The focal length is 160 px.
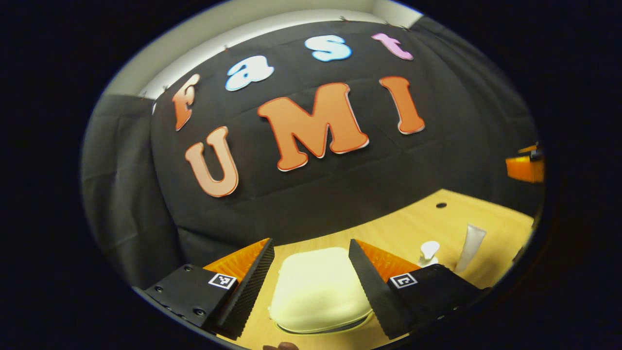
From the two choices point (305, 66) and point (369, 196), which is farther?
point (369, 196)

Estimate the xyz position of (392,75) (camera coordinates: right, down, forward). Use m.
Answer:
(0.329, -0.464, 0.425)

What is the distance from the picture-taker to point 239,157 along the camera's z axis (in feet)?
1.879

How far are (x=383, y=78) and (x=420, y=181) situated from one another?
1.708ft

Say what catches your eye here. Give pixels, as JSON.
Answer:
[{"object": "white tube", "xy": [471, 246]}, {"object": "white pump bottle", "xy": [429, 253]}, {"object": "small cream suitcase", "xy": [319, 289]}]

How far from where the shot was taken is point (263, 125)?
0.533m

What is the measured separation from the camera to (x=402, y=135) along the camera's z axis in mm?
514

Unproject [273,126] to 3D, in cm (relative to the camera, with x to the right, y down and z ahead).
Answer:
(-13.4, -21.5, 52.8)

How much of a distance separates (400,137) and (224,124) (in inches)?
27.59

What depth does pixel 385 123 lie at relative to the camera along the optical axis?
504mm

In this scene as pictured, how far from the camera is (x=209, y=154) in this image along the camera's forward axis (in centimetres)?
56.6

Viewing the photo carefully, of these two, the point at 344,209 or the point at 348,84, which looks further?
the point at 344,209

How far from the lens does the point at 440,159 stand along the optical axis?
52.2 centimetres

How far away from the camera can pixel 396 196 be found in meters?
0.617

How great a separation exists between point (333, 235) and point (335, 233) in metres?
0.013

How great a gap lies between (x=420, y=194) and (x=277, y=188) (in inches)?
25.73

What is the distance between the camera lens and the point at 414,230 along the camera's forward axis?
442 millimetres
